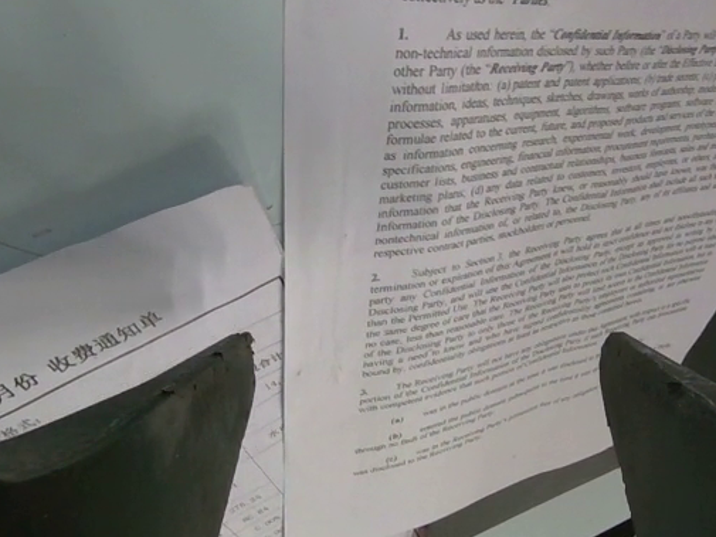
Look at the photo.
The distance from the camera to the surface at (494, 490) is 28.6 cm.
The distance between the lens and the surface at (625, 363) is 12.2 cm.
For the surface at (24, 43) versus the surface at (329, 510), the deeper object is the surface at (329, 510).
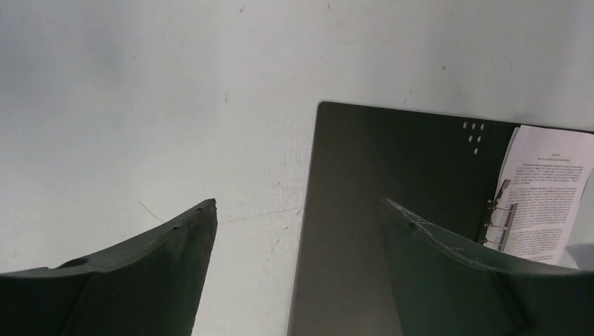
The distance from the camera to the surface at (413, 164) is 33.4 cm.
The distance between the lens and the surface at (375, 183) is 32.2 cm.
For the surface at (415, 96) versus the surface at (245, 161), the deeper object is the surface at (415, 96).
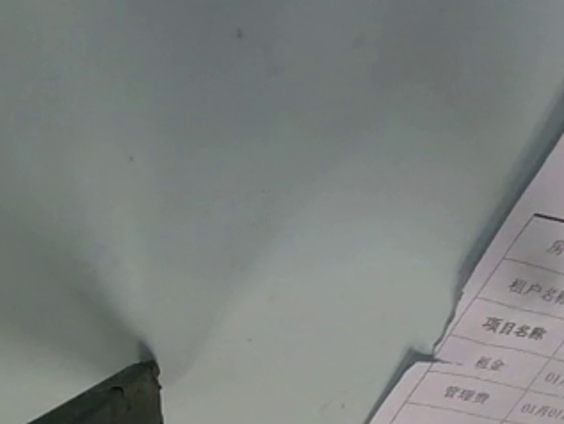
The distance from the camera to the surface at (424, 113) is 12.7 cm.
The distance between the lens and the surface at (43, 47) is 11.8 cm.
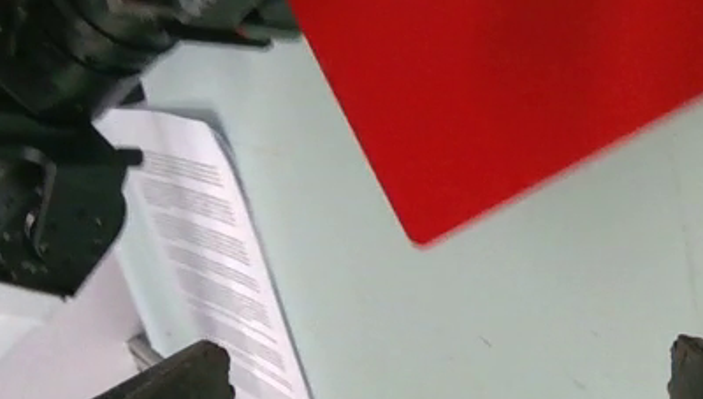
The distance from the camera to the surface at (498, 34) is 21.7 cm.
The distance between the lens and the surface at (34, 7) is 31.0 cm.
